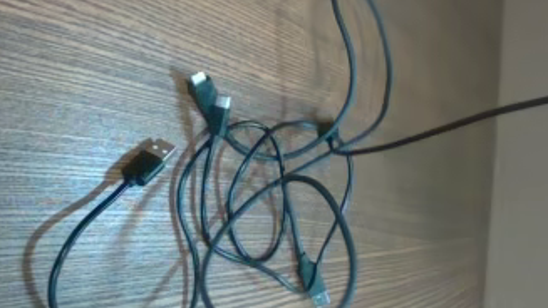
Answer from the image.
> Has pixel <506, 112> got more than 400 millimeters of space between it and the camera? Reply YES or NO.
YES
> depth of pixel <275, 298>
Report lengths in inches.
Its depth is about 15.1 inches.
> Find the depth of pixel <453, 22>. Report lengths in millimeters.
The depth is 693 millimeters.
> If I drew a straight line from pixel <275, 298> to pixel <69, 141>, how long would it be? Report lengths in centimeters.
Roughly 20.6 centimeters in a straight line.
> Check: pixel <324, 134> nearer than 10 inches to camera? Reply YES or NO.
NO
